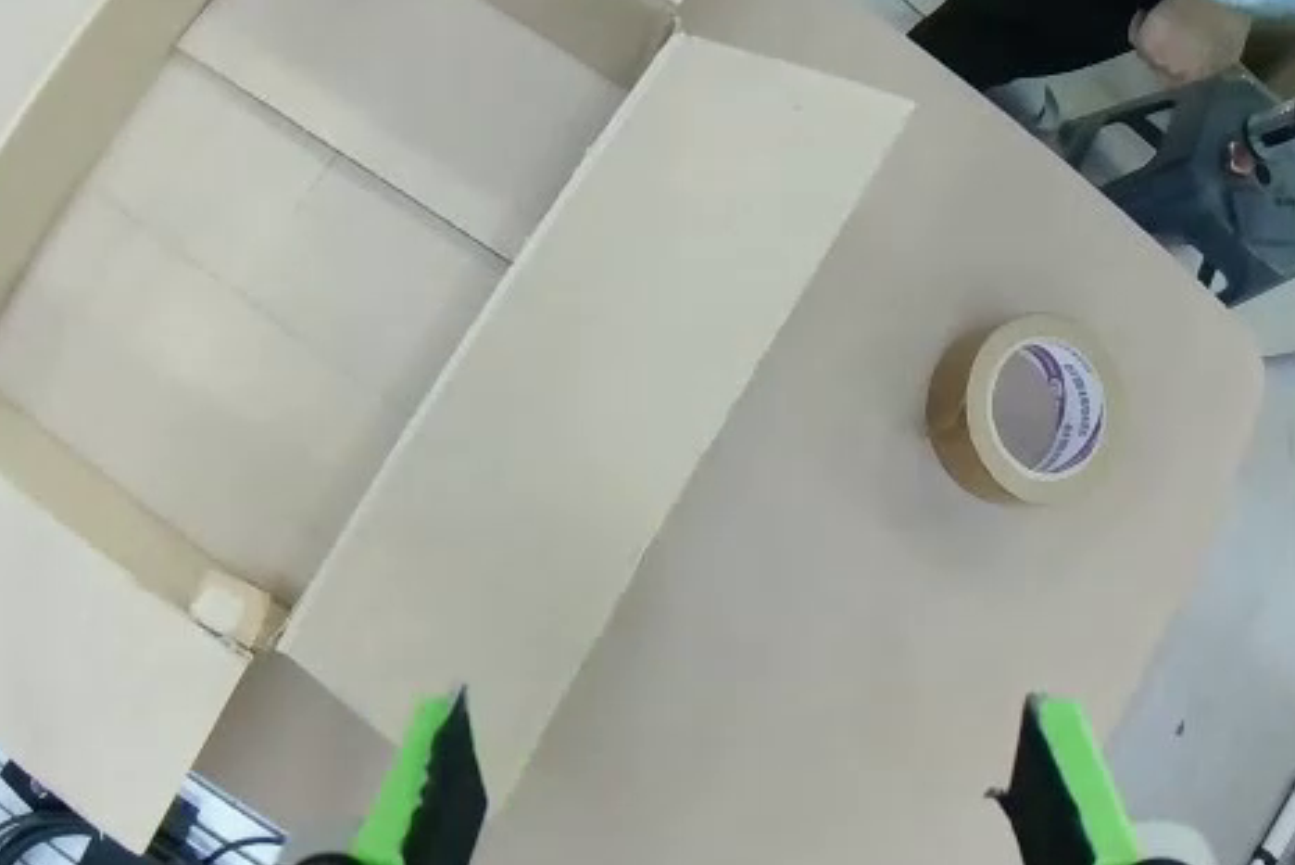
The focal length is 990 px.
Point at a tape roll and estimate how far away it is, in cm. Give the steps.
Pixel: (1021, 399)
Endpoints: (1019, 318), (1019, 499)
Span in pixels = 499 - 318 = 181 px
Real span ≈ 10.2 cm
Depth = focal length · real span / span in pixels = 990 · 10.2 / 181 = 55.8 cm
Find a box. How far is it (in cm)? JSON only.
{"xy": [312, 246], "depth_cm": 50.3}
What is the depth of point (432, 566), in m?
0.409
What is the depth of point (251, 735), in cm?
48.6
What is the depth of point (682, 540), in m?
0.542
